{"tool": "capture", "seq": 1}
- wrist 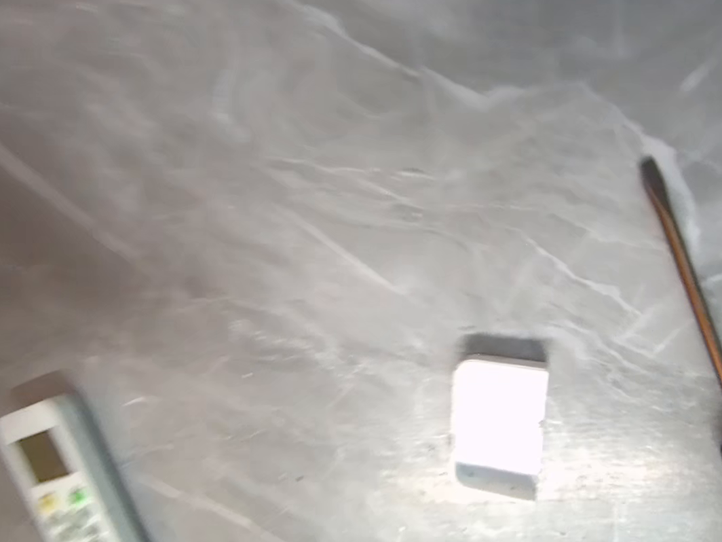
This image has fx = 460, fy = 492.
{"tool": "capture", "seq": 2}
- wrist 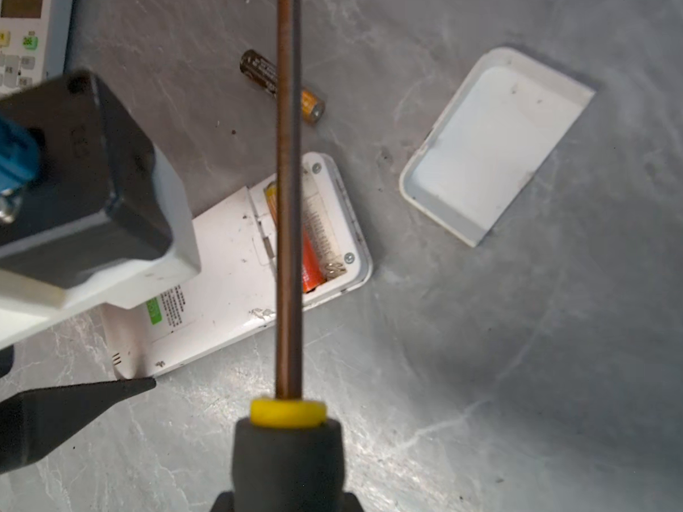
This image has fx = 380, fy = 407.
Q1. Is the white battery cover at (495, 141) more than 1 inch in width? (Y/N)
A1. Y

